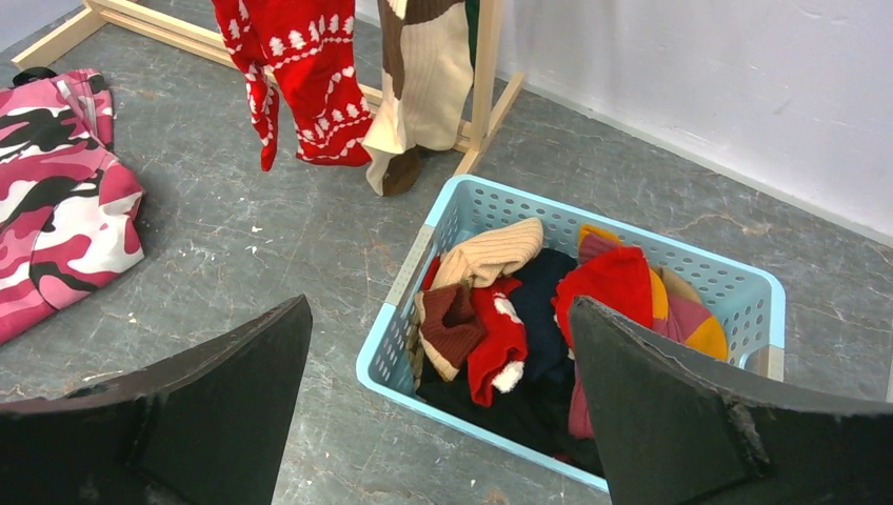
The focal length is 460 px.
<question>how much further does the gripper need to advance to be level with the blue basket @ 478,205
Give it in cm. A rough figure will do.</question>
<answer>23 centimeters in the pointing direction.</answer>
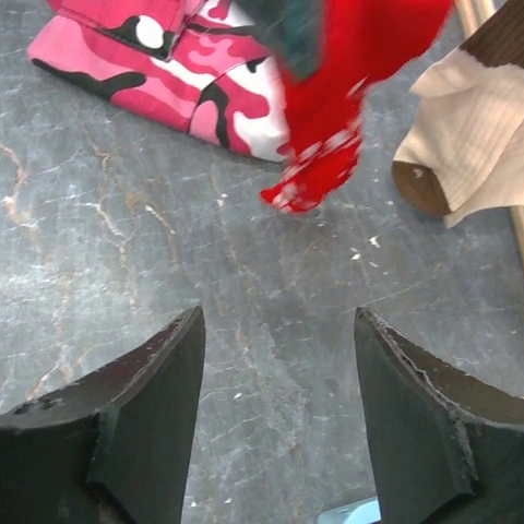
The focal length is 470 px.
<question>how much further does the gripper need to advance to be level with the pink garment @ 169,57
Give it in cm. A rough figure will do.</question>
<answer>32 centimeters in the pointing direction.</answer>
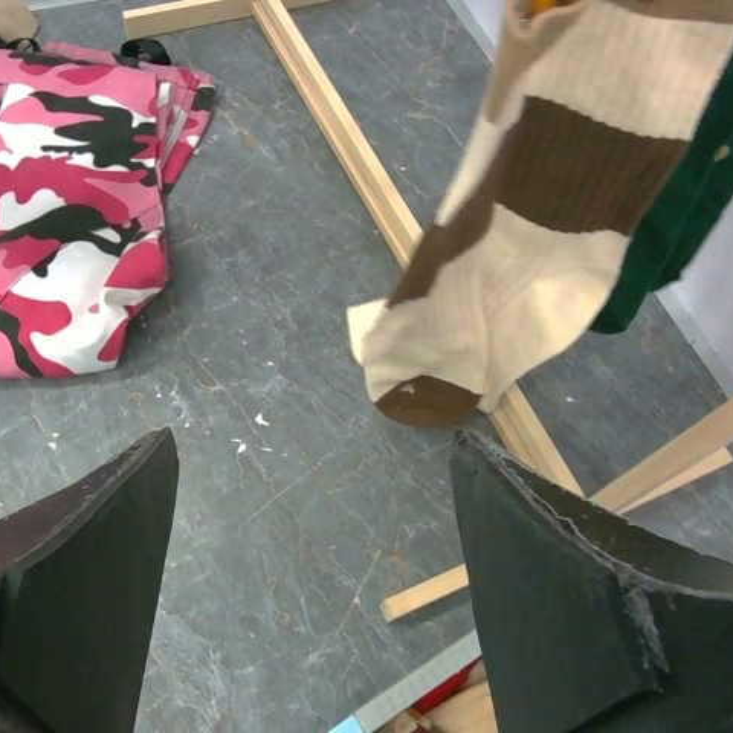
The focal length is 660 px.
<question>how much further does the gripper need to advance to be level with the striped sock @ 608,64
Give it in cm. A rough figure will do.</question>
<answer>14 centimeters in the pointing direction.</answer>
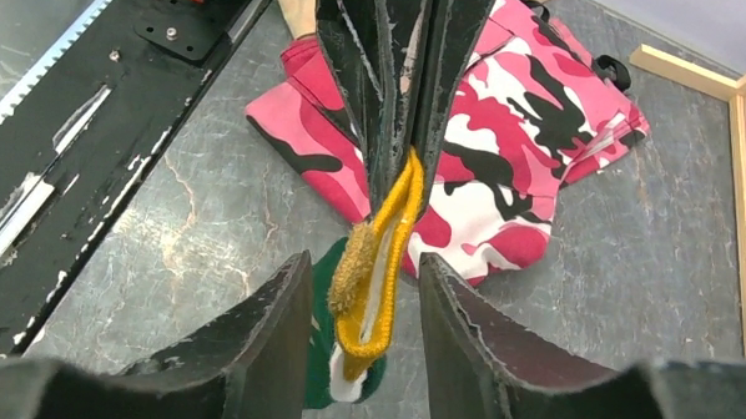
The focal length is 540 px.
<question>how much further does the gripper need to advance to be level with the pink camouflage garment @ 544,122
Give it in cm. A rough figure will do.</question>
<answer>30 centimeters in the pointing direction.</answer>
